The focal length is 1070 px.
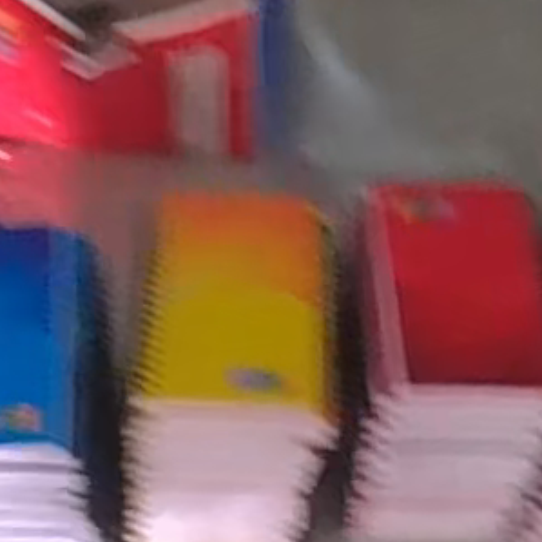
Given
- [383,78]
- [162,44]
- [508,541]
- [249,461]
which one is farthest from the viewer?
[383,78]

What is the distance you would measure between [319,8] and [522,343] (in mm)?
406

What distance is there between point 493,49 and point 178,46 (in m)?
0.321

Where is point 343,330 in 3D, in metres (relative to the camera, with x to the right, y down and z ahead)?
(0.036, 0.030, 0.536)

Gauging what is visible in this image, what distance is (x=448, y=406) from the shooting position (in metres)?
0.497

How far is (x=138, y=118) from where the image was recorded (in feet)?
2.356

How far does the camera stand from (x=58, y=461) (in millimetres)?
461

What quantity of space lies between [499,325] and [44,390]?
0.210 metres

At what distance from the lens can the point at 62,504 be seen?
48.3 cm

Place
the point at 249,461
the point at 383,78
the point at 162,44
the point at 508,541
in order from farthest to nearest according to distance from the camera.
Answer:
the point at 383,78 → the point at 162,44 → the point at 508,541 → the point at 249,461

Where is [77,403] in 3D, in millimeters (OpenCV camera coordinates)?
(-87, 59, 476)

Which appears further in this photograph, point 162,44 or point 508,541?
point 162,44

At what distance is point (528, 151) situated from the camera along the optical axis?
86.1cm

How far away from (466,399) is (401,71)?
1.538 feet

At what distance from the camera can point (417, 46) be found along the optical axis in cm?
91.1

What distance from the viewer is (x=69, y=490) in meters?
0.478

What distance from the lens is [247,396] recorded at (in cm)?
48.2

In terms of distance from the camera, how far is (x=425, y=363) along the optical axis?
19.39 inches

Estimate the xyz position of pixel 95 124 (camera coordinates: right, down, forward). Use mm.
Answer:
(-115, -95, 710)

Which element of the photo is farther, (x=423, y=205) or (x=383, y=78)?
(x=383, y=78)

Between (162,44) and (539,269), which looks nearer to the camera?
(539,269)

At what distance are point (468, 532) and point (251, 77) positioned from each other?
1.092 feet
